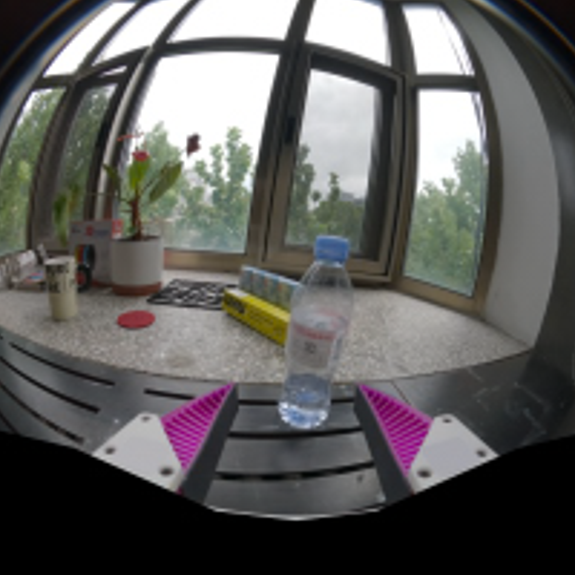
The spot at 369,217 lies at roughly 105 cm from the camera.
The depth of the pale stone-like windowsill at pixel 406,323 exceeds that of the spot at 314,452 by 43 cm.
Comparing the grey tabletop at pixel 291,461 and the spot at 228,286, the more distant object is the spot at 228,286.
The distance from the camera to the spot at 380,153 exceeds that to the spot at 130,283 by 38 cm.
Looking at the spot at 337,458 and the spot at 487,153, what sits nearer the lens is the spot at 337,458.
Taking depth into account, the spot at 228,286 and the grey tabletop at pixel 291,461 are 66 cm apart.
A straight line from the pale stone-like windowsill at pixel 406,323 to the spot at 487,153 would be 83 cm long.
